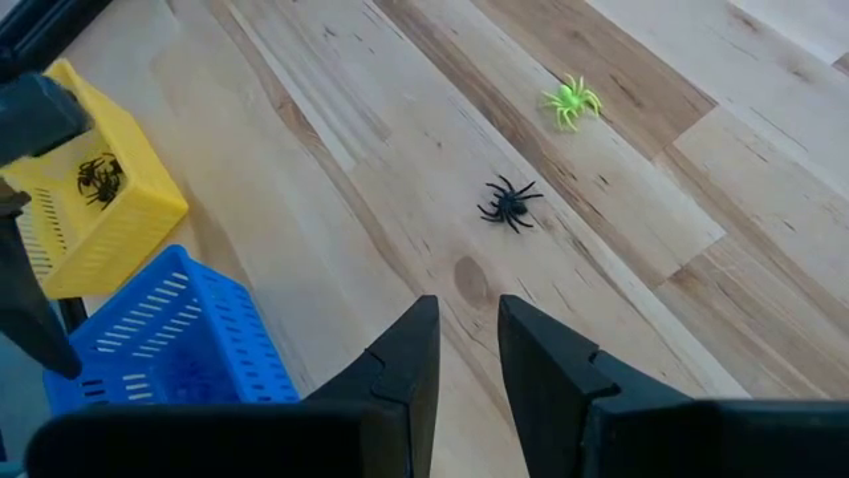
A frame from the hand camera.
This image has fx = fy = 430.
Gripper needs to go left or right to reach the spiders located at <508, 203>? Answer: right
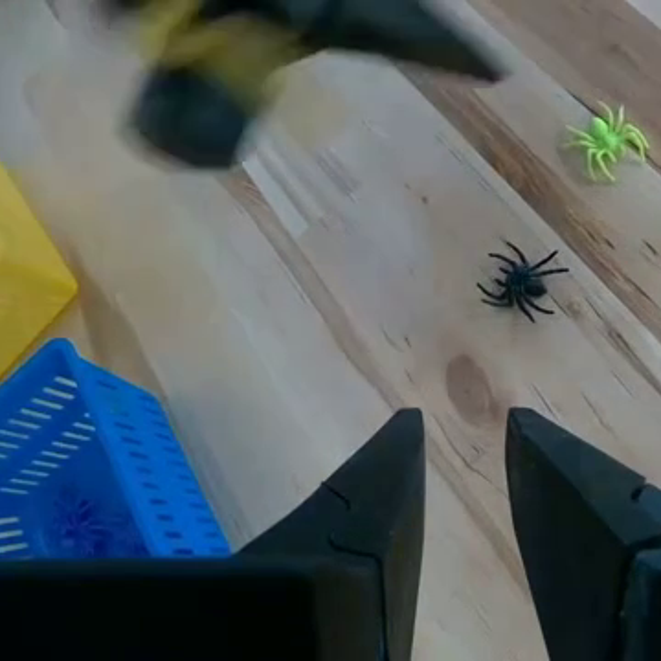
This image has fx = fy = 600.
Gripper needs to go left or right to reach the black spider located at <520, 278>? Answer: right
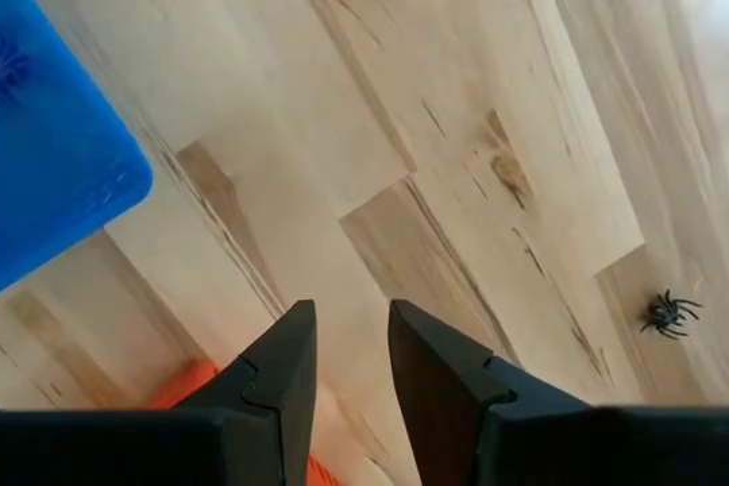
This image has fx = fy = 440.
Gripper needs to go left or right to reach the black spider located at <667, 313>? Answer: right
